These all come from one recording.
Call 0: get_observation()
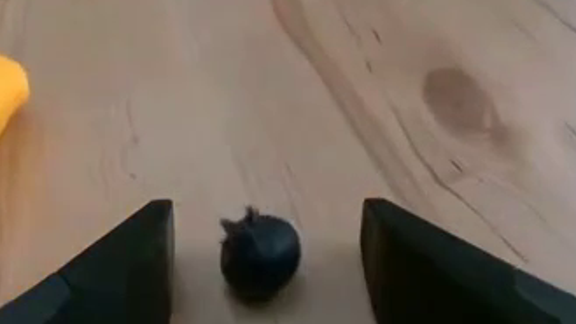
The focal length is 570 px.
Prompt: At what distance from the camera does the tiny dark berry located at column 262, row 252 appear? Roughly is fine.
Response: about 100 millimeters

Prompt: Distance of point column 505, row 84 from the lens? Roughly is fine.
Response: about 152 millimeters

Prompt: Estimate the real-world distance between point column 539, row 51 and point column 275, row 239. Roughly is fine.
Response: about 105 millimeters

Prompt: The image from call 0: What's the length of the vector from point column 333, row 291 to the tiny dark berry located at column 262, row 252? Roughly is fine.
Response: about 16 millimeters

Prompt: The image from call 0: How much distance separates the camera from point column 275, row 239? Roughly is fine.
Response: about 101 millimeters

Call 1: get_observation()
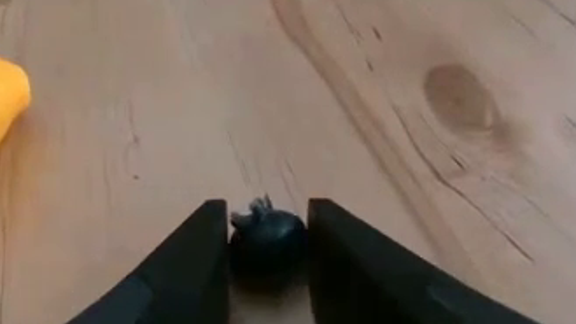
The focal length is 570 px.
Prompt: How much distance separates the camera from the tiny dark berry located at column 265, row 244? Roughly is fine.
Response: about 102 millimeters

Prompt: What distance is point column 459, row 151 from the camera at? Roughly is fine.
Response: about 133 millimeters

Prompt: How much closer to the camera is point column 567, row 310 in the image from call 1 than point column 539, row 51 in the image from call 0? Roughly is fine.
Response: 58 millimeters

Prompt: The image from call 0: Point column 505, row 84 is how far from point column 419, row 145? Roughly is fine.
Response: about 35 millimeters

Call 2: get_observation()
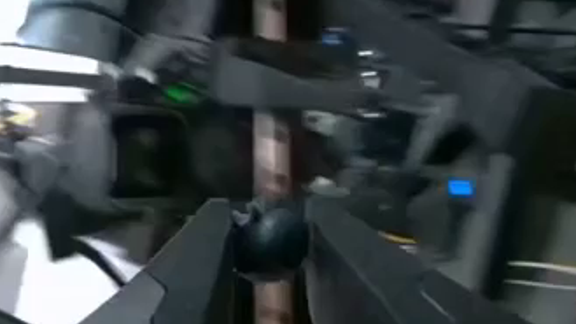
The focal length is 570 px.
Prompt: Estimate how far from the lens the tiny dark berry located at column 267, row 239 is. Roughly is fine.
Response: about 99 millimeters

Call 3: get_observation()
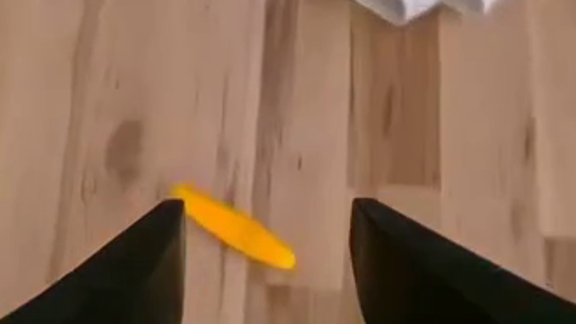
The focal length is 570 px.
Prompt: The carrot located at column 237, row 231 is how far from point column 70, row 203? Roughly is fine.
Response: about 86 millimeters

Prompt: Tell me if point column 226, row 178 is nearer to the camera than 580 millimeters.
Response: yes

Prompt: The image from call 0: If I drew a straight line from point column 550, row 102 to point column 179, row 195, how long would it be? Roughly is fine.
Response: about 95 millimeters

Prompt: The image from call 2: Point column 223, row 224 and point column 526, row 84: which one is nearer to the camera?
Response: point column 223, row 224

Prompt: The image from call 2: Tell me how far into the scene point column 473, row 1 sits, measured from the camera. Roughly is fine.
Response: about 1099 millimeters

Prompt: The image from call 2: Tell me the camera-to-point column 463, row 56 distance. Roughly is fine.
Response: about 457 millimeters

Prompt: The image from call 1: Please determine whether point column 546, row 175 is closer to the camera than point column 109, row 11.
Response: yes

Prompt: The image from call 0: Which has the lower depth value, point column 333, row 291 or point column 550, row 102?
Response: point column 333, row 291

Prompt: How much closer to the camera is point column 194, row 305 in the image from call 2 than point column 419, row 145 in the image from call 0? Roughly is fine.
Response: 69 millimeters

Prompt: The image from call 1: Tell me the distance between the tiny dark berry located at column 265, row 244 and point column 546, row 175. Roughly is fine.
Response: about 66 millimeters

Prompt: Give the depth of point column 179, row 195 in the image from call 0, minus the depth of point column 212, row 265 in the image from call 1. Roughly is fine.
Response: 43 millimeters

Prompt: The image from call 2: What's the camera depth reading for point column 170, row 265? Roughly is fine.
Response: about 76 millimeters

